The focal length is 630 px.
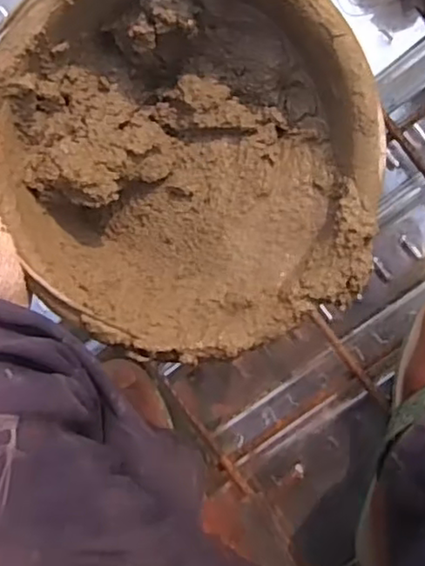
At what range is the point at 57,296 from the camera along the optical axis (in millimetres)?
391

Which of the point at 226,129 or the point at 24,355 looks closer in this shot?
the point at 24,355

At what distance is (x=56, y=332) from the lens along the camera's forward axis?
0.304 m

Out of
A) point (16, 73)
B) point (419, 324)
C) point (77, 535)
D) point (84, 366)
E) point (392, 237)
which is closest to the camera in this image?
point (77, 535)

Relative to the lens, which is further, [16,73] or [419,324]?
[419,324]

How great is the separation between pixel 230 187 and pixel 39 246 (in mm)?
134

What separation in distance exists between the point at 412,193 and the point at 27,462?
0.451m

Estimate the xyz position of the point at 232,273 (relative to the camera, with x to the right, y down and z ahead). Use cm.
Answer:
(1.3, -0.8, 43.0)

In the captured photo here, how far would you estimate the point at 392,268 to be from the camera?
1.978 ft

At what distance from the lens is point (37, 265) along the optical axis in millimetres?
393

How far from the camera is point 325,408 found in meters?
0.597

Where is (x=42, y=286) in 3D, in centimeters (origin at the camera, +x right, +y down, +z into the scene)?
(-10.3, 0.1, 39.1)

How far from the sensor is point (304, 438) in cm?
60.3

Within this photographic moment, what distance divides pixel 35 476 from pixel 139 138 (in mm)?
251

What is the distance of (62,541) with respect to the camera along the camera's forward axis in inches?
10.21

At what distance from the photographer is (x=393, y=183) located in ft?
1.925

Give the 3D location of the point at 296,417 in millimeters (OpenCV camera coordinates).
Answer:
(77, 121, 605)

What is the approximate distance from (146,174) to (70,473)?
236mm

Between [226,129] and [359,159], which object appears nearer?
[359,159]

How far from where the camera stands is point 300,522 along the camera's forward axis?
0.621m

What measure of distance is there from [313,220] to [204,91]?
4.69 inches

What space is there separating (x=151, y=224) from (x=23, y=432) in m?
0.238

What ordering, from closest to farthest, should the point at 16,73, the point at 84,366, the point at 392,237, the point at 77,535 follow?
1. the point at 77,535
2. the point at 84,366
3. the point at 16,73
4. the point at 392,237
